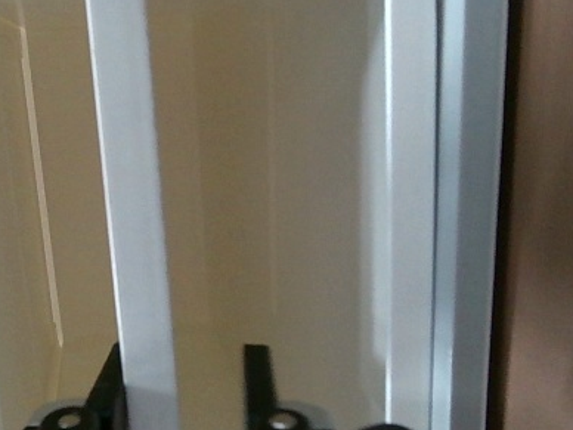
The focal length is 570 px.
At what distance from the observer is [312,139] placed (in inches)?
7.64

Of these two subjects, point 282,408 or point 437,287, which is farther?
point 437,287

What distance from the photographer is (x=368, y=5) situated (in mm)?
140

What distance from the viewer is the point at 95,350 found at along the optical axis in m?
0.398

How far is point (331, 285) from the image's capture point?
0.195m

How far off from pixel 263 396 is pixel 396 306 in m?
0.042

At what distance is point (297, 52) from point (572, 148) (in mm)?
99

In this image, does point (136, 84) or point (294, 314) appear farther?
point (294, 314)

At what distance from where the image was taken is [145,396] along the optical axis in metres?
0.130

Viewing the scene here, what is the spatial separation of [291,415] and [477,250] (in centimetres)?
6.2

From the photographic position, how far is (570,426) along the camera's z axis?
137 millimetres

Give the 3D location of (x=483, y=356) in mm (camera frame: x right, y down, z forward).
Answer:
(50, 36, 156)

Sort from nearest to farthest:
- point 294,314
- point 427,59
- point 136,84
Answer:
point 136,84
point 427,59
point 294,314

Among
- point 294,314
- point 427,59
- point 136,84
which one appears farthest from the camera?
point 294,314

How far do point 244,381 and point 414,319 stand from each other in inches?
1.81

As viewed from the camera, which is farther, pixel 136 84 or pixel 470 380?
pixel 470 380

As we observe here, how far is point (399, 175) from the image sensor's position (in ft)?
0.468

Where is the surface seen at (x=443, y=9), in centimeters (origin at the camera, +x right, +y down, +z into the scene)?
(3.6, -4.7, 13.2)

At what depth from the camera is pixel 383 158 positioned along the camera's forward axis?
0.144m

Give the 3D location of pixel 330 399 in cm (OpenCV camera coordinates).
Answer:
(1.5, 6.4, 20.7)

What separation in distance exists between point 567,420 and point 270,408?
67 mm

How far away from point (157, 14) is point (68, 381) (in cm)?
24.0

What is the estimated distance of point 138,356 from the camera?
0.419ft
